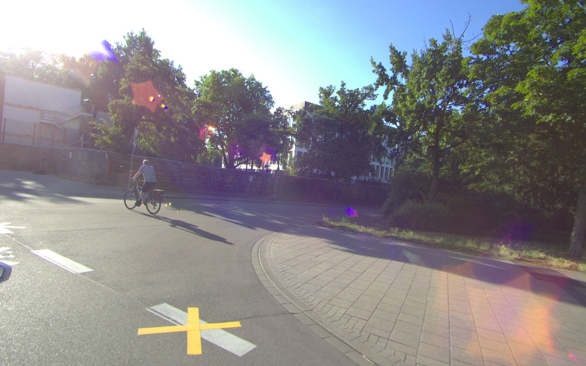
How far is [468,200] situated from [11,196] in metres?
19.5

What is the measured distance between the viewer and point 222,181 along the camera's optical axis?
2444cm

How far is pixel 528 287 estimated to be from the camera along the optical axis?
19.8ft

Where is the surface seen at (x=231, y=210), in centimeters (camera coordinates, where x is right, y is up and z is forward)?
(-315, -94, 1514)

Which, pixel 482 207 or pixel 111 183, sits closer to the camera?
pixel 482 207

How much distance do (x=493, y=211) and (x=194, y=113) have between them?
41.6m

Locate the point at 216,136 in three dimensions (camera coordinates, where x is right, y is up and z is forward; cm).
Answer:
(-1234, 838, 4789)

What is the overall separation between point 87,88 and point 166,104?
122 ft

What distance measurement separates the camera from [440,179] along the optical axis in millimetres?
18039

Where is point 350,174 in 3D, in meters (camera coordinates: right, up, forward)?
(6.55, 1.82, 35.09)

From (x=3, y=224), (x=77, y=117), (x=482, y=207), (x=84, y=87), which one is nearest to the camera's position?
(x=3, y=224)

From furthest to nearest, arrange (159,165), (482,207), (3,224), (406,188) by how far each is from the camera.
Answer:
(159,165) > (406,188) > (482,207) > (3,224)

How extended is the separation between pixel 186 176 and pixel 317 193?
13377 millimetres

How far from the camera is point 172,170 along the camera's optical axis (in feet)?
72.3

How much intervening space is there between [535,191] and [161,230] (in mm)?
18153

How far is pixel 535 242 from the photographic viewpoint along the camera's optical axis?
42.7 feet

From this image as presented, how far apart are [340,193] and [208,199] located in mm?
16260

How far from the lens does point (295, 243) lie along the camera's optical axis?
827 cm

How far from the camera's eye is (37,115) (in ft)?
102

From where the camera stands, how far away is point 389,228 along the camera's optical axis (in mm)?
13798

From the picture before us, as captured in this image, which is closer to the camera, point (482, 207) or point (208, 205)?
point (482, 207)

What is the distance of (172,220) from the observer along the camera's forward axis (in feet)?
32.5

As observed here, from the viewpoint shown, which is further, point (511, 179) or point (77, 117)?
point (77, 117)
